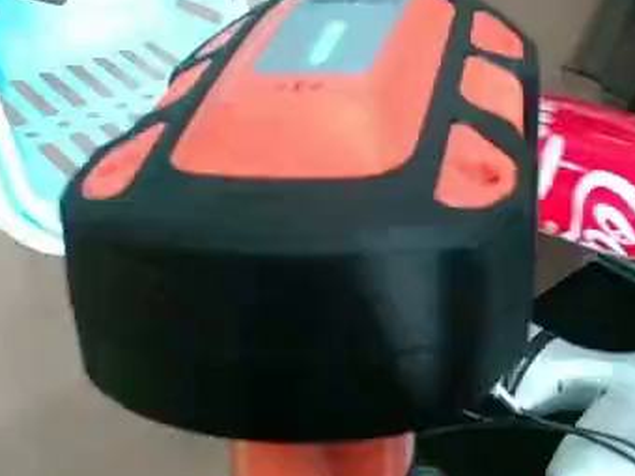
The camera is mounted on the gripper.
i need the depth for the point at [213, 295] About 0.08 metres from the camera.
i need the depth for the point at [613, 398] About 0.81 metres from the camera.
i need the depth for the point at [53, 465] About 0.69 metres from the camera.
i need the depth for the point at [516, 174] About 0.09 metres from the camera.
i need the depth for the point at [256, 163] About 0.09 metres from the camera.
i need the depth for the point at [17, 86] About 0.48 metres from the camera.
